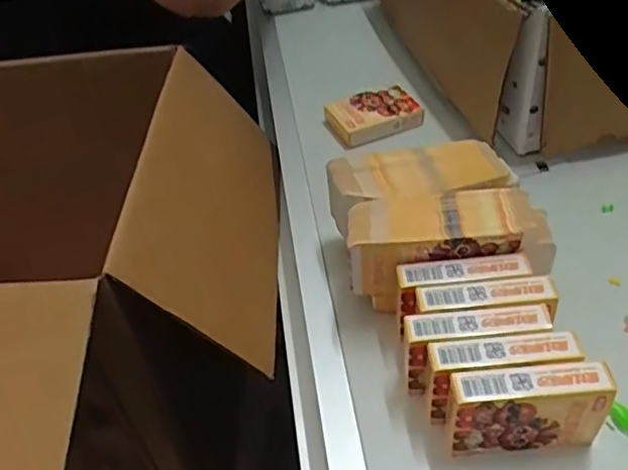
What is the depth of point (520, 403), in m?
0.36
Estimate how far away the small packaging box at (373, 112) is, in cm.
65.5
